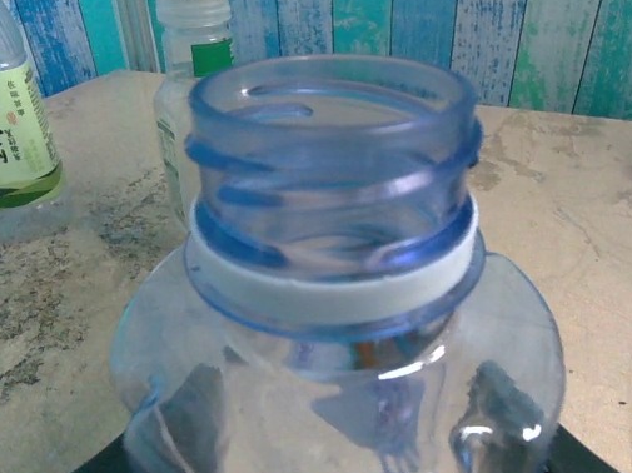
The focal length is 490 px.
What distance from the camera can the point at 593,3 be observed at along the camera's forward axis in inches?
20.93

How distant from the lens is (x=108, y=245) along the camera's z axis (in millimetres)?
345

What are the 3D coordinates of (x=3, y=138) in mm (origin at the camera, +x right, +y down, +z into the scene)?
(-194, -61, 307)

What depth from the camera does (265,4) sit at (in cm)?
66.8

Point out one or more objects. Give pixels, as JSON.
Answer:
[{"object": "blue-tinted bottle", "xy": [333, 198]}]

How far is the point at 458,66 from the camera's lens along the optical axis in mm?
622

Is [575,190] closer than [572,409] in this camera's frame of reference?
No

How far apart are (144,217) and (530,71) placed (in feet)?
1.63

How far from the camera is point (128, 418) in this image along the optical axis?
22.9 centimetres

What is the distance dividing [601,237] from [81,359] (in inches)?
13.44

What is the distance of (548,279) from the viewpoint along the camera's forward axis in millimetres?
303

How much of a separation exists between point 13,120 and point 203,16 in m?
0.14

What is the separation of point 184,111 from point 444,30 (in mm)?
440

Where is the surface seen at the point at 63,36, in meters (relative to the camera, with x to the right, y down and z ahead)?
(-0.334, -0.264, 0.645)

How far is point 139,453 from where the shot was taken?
0.06 m

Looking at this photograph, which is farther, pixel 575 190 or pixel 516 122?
pixel 516 122

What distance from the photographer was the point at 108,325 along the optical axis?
279mm

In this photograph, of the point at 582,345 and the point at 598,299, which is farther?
the point at 598,299
